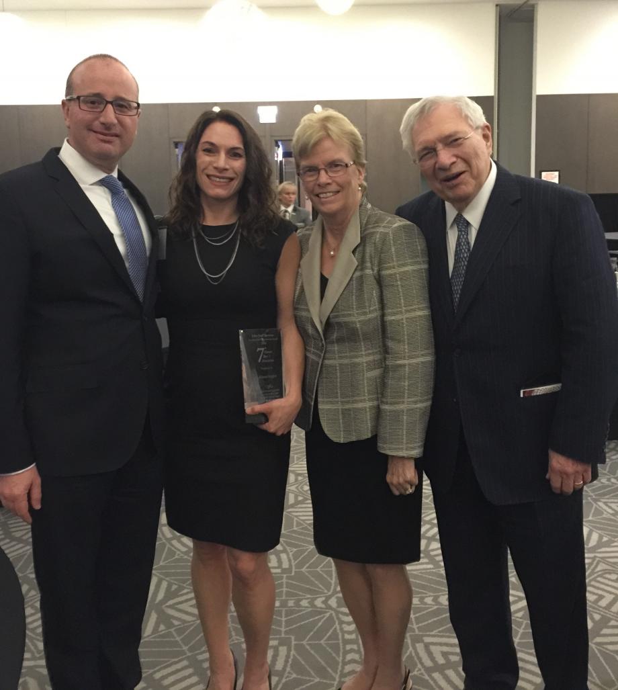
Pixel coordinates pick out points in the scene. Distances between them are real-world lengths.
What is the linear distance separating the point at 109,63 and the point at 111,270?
1.90 feet

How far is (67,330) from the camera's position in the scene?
173 centimetres

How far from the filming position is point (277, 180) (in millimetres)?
2039

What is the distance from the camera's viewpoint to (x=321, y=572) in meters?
2.94

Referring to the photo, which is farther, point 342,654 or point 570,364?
point 342,654

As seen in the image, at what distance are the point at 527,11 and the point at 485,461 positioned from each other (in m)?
9.14

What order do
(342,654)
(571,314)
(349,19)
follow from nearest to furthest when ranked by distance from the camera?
(571,314), (342,654), (349,19)

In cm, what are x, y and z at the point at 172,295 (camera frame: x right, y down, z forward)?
(-40, -14, 195)

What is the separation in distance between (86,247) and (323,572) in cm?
185

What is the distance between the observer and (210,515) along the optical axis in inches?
78.8

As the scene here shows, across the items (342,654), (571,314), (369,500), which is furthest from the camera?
(342,654)

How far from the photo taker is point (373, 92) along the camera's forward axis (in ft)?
29.5

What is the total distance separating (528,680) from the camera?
2.16 metres

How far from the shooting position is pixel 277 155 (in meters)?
9.02

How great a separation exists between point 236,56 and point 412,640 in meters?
8.24

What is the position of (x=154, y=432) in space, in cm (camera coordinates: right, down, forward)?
(-44, 25, 192)

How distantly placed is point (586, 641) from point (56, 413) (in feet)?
5.06

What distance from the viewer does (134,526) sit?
1.98 m

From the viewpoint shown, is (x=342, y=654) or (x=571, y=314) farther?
(x=342, y=654)

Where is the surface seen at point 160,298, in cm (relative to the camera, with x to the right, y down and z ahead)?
(-44, -14, 200)

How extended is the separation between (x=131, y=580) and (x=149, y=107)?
802cm

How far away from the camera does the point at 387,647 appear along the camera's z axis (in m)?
2.00

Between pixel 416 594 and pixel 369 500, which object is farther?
pixel 416 594
